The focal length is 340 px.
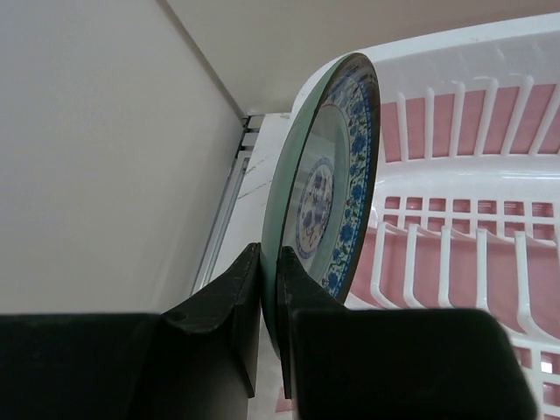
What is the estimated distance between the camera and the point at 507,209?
286 millimetres

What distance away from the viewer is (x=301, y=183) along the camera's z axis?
0.158m

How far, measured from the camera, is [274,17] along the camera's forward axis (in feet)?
1.091

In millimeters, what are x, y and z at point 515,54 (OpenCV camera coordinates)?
(143, -98, 208)

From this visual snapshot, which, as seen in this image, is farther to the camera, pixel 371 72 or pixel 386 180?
pixel 386 180

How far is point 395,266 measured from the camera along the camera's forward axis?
10.73 inches

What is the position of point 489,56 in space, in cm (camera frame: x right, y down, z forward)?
(13.0, -9.9, 21.2)

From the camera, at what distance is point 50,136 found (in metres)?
0.267

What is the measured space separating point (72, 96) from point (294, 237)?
0.241 m

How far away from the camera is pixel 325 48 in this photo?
35.1 centimetres

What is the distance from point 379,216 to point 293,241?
17.4cm

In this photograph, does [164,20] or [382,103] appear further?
[164,20]

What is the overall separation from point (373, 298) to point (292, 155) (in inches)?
7.44

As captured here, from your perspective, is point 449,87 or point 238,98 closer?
point 449,87

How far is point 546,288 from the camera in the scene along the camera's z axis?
0.250m

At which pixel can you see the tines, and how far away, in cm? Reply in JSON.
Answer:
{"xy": [446, 263], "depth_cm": 26.0}

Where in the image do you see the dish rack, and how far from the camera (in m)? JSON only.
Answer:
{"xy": [490, 53], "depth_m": 0.211}

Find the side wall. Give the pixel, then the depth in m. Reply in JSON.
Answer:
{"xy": [87, 131], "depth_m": 0.295}

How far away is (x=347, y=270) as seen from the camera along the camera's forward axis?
0.739 feet

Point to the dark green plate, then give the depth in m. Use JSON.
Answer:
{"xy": [328, 184], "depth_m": 0.191}

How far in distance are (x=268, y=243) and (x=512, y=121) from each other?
237 mm
